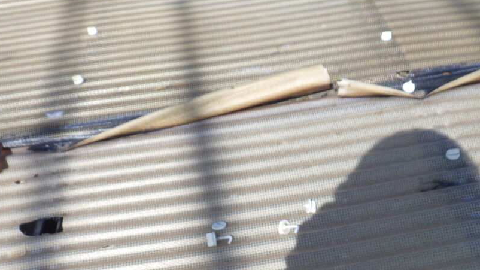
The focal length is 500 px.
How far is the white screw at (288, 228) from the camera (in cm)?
66.3
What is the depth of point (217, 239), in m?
0.652
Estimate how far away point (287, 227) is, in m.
0.654
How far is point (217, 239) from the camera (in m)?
0.652
